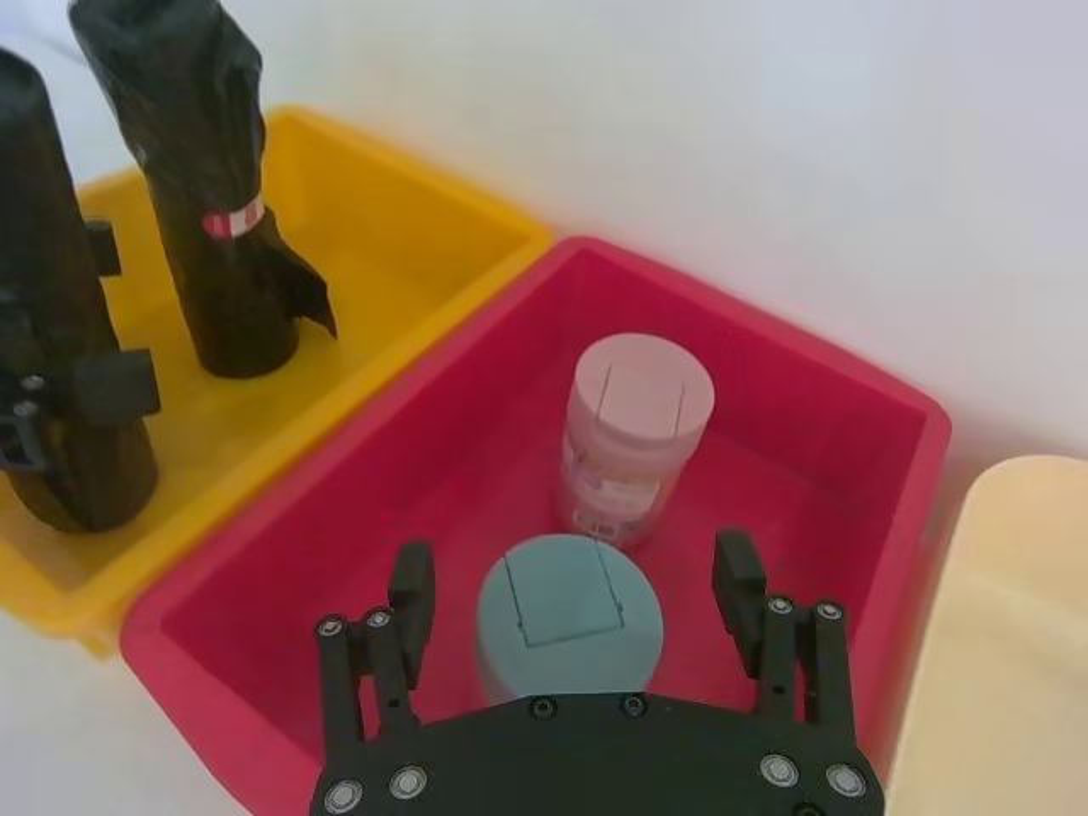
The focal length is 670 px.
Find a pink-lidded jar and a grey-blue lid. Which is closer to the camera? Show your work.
Pink-lidded jar: pixel (640, 408), depth ≈ 22.7 cm
Grey-blue lid: pixel (568, 612), depth ≈ 17.6 cm
Comparison: 17.6 < 22.7
Closer: grey-blue lid
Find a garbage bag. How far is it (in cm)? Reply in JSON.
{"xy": [175, 67], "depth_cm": 20.6}
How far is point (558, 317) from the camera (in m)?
0.317
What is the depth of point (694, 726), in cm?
10.6
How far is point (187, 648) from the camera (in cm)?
19.2
